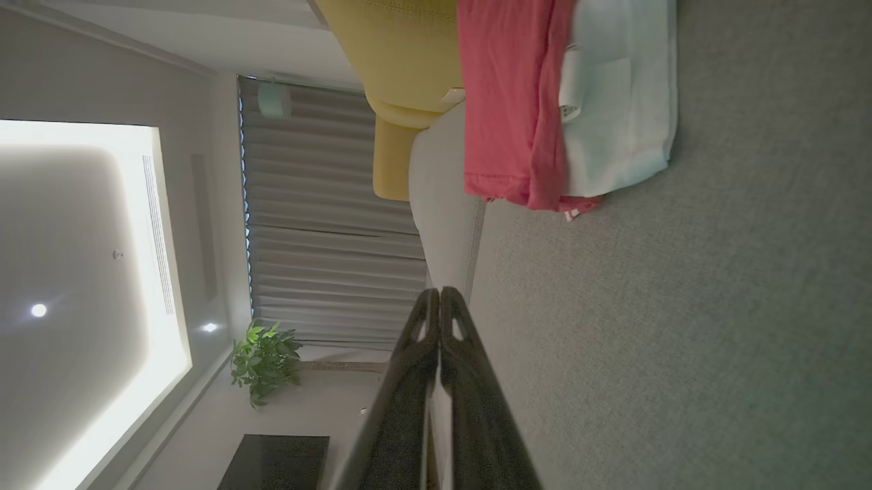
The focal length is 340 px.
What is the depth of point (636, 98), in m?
0.153
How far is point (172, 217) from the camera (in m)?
2.979
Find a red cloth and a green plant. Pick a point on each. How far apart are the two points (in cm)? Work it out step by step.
Red cloth: pixel (513, 31), depth ≈ 18.9 cm
Green plant: pixel (264, 351), depth ≈ 345.3 cm
Difference across the image ≈ 205.9 cm
Depth difference = 345.3 − 18.9 = 326.4 cm
Distance = √(difference across the image² + depth difference²) = √(205.9² + 326.4²) = 385.9 cm
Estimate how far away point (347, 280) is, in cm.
411.7
